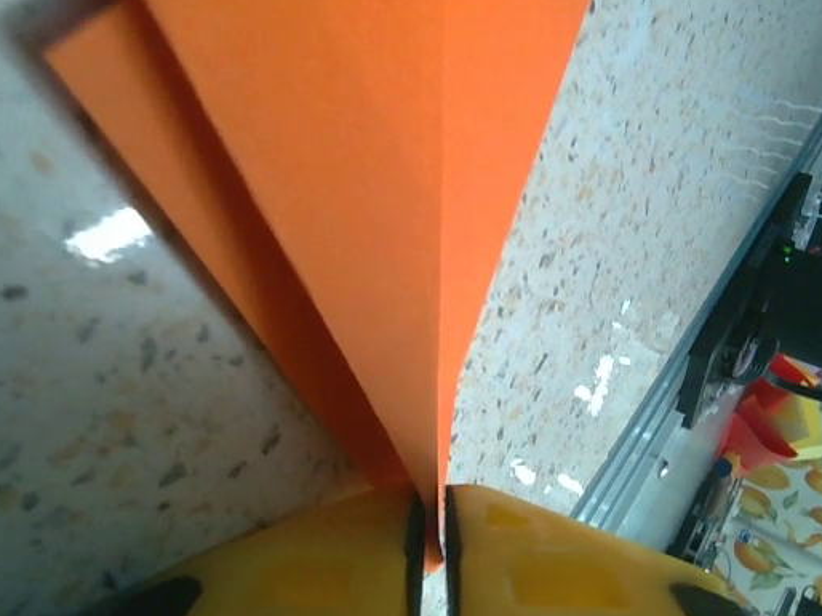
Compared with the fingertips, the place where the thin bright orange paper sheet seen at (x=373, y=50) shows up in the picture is higher.
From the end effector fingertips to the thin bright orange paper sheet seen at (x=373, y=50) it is 3 inches.
